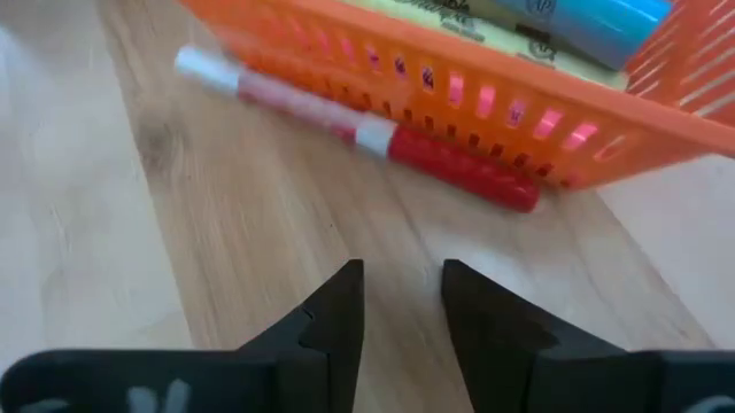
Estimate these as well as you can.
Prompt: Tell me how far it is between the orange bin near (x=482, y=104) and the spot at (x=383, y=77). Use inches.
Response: 1.1 in.

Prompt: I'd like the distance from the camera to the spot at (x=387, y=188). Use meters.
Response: 0.121 m.

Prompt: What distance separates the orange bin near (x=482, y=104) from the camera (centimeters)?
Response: 8.4 cm.

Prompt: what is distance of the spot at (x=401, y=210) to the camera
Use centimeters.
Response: 11.9 cm.

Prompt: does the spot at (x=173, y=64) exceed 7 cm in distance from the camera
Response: Yep.

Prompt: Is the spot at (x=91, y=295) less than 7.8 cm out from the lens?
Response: Nope.

